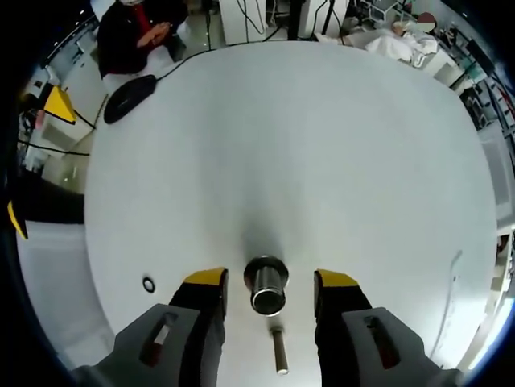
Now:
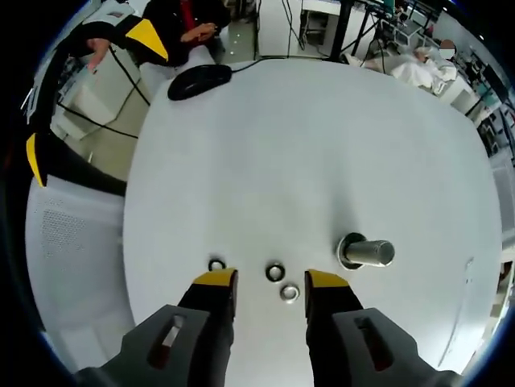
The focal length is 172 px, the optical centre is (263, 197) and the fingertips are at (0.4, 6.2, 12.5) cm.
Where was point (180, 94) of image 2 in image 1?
[116, 114]
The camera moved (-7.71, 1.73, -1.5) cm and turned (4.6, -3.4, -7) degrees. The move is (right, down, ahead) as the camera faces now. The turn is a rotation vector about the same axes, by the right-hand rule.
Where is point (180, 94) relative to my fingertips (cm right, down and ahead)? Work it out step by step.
Same point in image 1: (116, 114)
Lens distortion: too large to triangulate
Depth by eye ≈ 20.3 cm
Right of the camera ≈ -12.5 cm
Down from the camera ≈ -15.4 cm
Offset = (right, down, depth) - fingertips = (-12.5, -15.4, 20.3) - (0.4, 6.2, 12.5) = (-12.9, -21.6, 7.8) cm
Between the fingers? no
